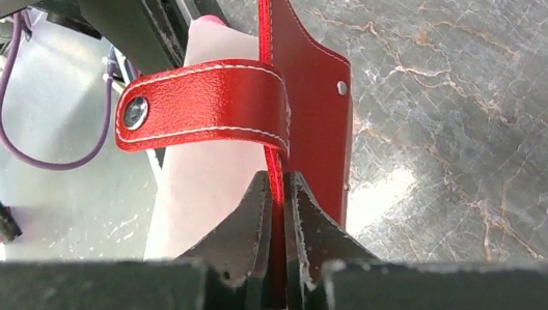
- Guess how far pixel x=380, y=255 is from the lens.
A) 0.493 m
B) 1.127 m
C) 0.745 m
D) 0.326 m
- D)
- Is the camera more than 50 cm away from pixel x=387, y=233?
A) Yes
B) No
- B)
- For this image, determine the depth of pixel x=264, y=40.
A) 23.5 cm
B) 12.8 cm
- B)
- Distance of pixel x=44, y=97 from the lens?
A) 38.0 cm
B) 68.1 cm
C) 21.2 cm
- B)
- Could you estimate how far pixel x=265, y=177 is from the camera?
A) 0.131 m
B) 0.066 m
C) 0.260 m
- A)
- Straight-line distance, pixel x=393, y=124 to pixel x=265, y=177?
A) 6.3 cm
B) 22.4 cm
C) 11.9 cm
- B)
